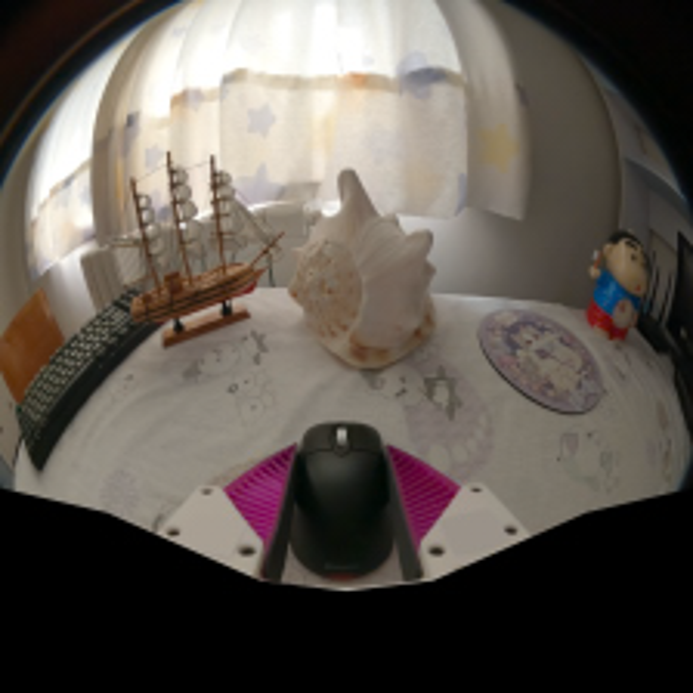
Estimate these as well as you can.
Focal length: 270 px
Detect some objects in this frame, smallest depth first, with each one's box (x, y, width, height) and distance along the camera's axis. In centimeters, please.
1. white conch shell: [288, 170, 148, 198], 26.0 cm
2. wooden model sailing ship: [130, 152, 155, 194], 27.8 cm
3. round purple mouse pad: [480, 309, 123, 106], 30.0 cm

